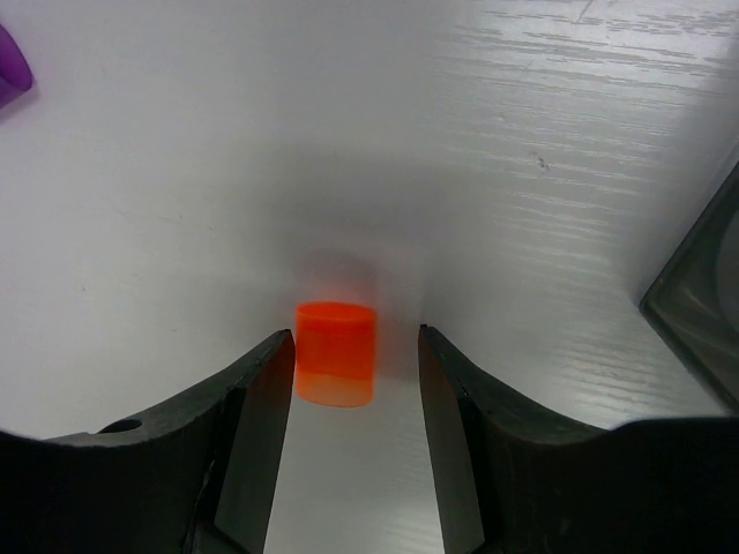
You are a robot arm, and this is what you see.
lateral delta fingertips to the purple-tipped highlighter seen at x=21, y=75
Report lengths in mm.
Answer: Best guess: 110 mm left.
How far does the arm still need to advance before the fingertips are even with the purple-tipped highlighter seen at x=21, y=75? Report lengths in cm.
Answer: About 6.7 cm.
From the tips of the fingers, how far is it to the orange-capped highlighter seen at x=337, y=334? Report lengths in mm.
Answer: About 7 mm.
